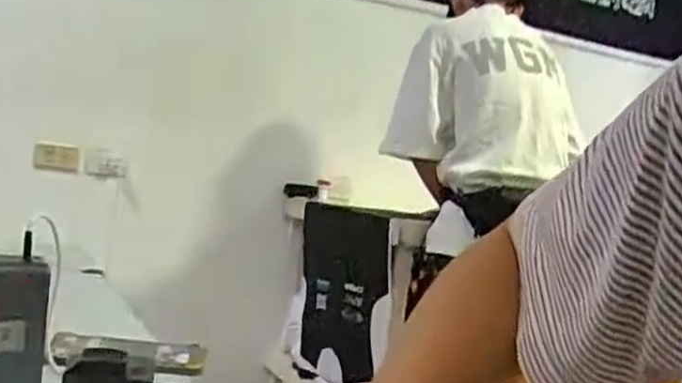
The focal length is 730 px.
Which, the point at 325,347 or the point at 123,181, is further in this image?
the point at 123,181

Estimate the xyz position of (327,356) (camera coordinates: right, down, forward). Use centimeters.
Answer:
(-3.7, 44.7, 197.2)

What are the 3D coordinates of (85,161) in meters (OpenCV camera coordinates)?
(-0.736, -0.085, 2.082)

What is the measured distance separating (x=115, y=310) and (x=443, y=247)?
0.73 meters

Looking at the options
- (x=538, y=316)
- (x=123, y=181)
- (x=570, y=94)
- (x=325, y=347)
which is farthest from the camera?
(x=123, y=181)

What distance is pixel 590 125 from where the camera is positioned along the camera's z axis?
1758mm

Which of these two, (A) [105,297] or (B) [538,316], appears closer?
(B) [538,316]

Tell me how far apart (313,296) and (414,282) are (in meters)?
0.38

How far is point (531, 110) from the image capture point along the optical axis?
1625 millimetres

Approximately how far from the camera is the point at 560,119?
65.88 inches

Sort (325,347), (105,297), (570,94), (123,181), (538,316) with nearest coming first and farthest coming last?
(538,316)
(105,297)
(570,94)
(325,347)
(123,181)

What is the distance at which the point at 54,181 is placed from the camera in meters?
2.12

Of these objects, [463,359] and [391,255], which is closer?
[463,359]

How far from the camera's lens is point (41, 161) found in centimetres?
202.6

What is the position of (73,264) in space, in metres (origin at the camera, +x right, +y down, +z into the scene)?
(-0.447, 0.122, 1.206)

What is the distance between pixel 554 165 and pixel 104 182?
1.31 metres

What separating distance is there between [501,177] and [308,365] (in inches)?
35.11

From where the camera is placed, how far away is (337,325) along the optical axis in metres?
2.05

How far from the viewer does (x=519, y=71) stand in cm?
161.9

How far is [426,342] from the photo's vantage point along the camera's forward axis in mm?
385

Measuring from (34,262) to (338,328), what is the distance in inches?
60.17

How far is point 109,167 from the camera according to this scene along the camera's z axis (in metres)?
2.12

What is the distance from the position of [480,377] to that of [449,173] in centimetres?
113.9
